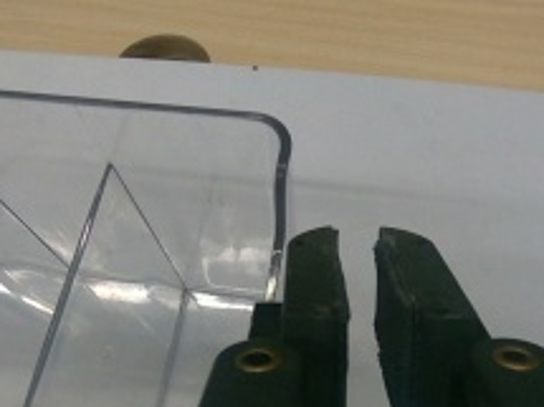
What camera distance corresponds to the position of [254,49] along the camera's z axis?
0.977 ft

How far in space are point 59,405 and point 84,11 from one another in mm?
222

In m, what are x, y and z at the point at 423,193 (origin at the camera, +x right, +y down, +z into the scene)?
(0.060, -0.004, 0.215)

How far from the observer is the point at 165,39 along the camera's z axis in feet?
1.00

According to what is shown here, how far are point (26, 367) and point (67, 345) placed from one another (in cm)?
1.5

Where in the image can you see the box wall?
[279,193]

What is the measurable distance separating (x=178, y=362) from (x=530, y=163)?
15.8 centimetres

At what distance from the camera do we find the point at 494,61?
0.28 meters

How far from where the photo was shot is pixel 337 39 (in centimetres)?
29.7

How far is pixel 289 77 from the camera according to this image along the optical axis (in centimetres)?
25.0

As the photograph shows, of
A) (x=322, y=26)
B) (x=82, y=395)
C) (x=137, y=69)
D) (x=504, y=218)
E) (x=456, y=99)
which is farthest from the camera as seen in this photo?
(x=322, y=26)

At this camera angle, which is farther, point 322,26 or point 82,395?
point 322,26

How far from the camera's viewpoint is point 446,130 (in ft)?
0.76

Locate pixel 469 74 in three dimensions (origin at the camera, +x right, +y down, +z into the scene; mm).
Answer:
(101, -66, 280)

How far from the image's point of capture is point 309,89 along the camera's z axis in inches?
9.69

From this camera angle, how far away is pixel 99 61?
0.861ft

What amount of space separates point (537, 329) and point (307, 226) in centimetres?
9.1

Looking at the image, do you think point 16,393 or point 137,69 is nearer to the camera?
point 16,393
